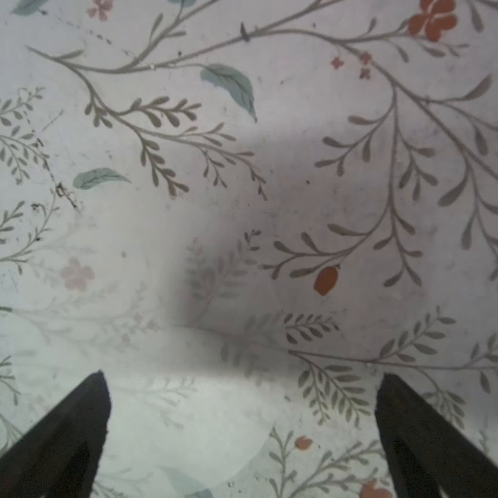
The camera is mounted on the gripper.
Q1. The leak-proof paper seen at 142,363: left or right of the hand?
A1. Relative to the gripper, the leak-proof paper seen at 142,363 is on the left.

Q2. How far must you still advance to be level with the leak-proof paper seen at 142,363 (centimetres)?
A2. The fingertips would draw even with the leak-proof paper seen at 142,363 after a forward move of 2.6 cm.

